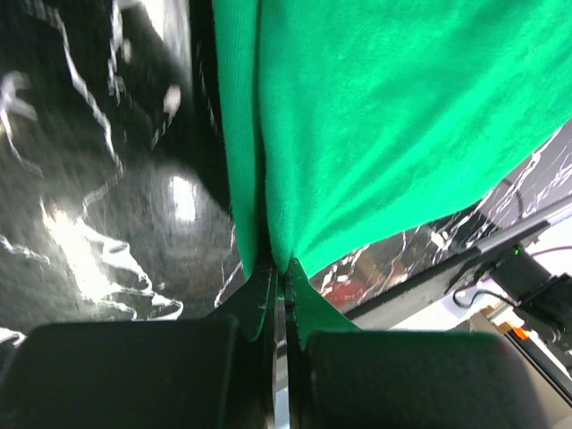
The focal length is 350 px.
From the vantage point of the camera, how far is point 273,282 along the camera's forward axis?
11.2 cm

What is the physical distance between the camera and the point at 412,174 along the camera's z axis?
0.16 metres

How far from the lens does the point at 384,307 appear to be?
1.359 feet

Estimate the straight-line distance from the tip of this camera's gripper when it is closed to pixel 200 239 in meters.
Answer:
0.04

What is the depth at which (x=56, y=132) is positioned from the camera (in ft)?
0.31

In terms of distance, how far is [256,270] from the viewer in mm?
120

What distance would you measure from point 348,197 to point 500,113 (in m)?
0.09

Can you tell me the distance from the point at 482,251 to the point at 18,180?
50.9 cm

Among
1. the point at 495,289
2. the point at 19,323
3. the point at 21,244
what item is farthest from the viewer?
the point at 495,289

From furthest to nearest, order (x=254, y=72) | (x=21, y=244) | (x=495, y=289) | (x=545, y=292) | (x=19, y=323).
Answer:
(x=495, y=289)
(x=545, y=292)
(x=19, y=323)
(x=21, y=244)
(x=254, y=72)

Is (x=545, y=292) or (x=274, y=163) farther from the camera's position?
(x=545, y=292)

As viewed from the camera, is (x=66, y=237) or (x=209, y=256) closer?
(x=66, y=237)

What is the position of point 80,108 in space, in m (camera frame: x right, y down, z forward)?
(-0.056, -0.029, 0.093)

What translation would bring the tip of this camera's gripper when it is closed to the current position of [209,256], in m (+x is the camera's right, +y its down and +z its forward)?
(-0.036, 0.000, 0.021)

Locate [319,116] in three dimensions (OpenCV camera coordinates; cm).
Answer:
(1.0, -3.1, 10.8)

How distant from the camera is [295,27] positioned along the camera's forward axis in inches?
3.31

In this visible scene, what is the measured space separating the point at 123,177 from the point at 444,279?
45.1cm

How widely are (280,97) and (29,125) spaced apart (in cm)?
6.6

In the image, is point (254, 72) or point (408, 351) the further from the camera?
point (254, 72)

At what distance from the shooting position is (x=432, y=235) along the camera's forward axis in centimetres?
31.9

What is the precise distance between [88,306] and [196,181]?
0.252ft

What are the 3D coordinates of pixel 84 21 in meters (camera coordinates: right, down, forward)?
(-0.047, -0.046, 0.080)

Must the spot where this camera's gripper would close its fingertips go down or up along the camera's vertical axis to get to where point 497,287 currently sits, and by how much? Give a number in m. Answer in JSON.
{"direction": "down", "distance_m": 0.097}

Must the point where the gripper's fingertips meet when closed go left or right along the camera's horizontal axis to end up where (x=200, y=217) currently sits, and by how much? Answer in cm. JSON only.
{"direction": "left", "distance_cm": 3.5}

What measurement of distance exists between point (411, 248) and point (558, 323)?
0.28m

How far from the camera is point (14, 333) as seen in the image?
0.14m

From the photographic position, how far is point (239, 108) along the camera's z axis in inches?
3.55
